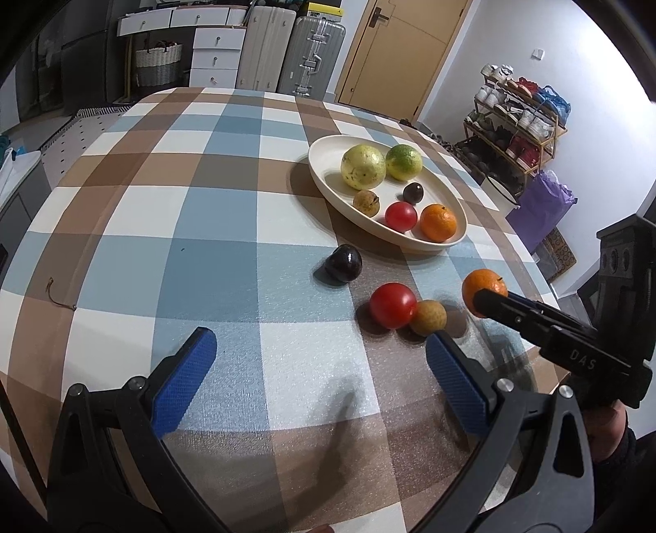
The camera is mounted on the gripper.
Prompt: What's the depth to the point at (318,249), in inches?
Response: About 7.9 in.

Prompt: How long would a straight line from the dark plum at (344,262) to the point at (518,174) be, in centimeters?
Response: Looks like 172.4 cm.

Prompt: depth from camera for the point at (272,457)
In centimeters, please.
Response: About 9.8 cm from the camera.

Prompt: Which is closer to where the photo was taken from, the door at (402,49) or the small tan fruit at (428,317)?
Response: Closer: the small tan fruit

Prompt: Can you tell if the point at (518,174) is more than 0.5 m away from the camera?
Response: Yes

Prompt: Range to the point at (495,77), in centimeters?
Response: Roughly 108.4 cm.

